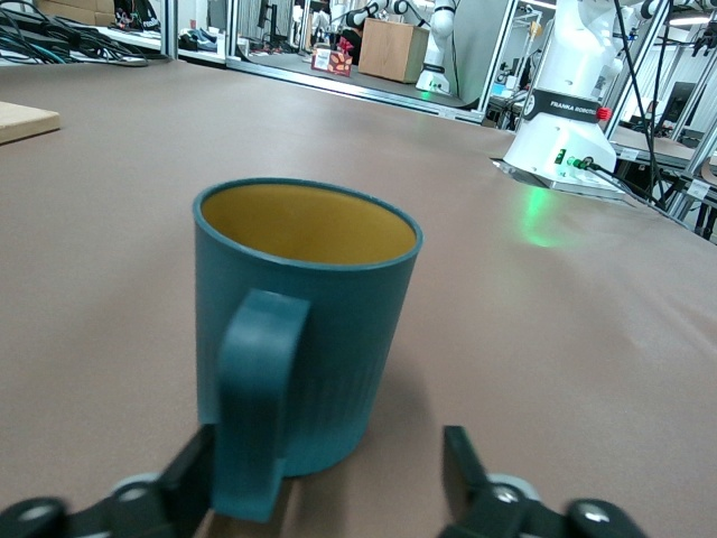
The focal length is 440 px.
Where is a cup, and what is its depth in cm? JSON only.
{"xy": [337, 249], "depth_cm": 19.2}
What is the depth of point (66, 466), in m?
0.154
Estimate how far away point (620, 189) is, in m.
0.800
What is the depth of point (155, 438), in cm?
17.2
